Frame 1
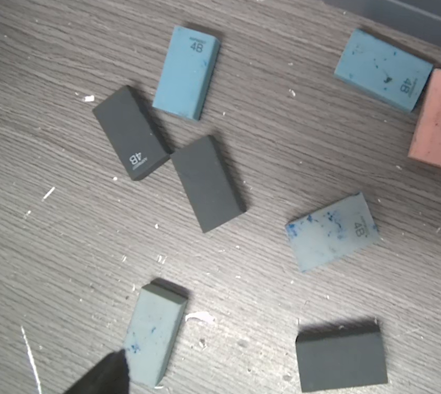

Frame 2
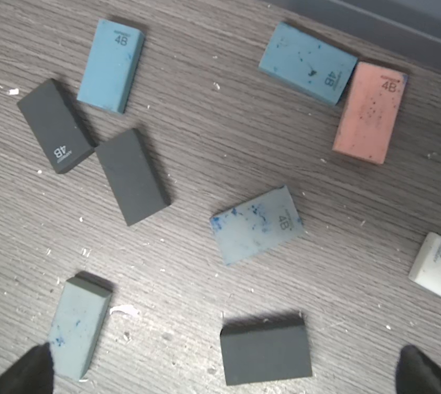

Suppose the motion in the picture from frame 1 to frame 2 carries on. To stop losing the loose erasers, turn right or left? left
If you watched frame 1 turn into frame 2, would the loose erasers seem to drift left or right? left
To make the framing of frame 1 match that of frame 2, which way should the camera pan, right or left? right
